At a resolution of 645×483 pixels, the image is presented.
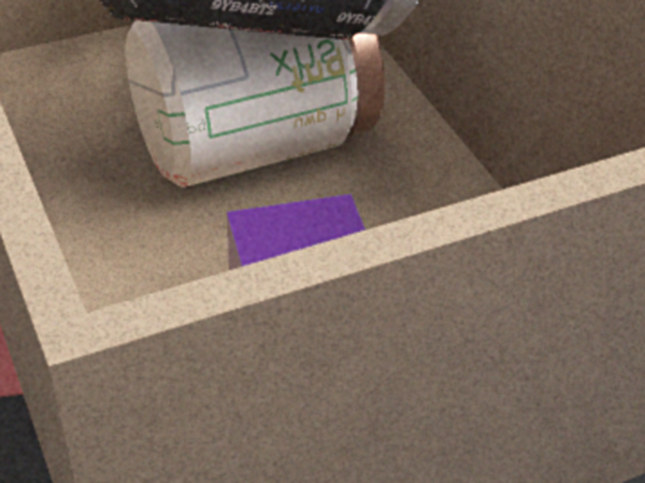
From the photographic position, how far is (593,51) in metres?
0.441

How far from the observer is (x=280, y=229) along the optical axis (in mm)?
436

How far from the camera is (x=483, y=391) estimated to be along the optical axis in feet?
1.077

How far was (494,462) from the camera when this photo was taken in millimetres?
363

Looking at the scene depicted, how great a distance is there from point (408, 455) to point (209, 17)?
0.194m

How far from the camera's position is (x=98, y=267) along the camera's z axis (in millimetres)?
489

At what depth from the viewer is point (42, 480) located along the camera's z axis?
412 mm

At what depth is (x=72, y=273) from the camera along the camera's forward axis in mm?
486

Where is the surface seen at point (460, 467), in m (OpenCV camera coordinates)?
(0.045, 0.075, 0.355)

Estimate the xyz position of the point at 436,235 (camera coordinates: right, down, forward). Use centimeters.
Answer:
(2.9, -0.1, 27.2)

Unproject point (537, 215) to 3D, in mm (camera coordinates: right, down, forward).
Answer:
(55, -7, 279)

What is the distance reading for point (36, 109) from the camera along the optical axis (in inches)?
22.41

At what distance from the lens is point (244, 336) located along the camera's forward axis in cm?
26.0
